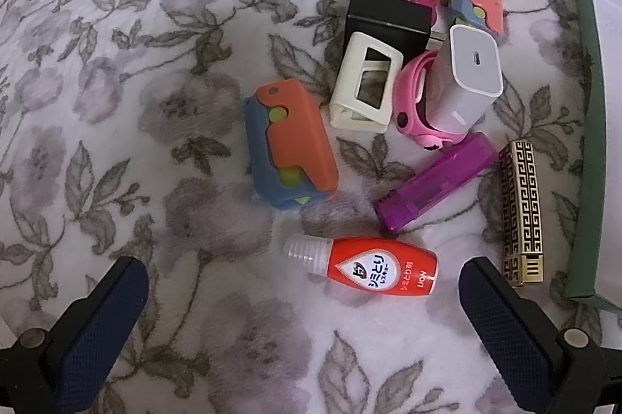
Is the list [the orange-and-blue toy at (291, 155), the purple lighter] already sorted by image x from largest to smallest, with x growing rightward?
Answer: no
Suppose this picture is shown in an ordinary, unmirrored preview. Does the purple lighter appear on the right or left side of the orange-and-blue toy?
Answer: right
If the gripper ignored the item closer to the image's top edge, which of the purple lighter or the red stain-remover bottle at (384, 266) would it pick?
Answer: the red stain-remover bottle
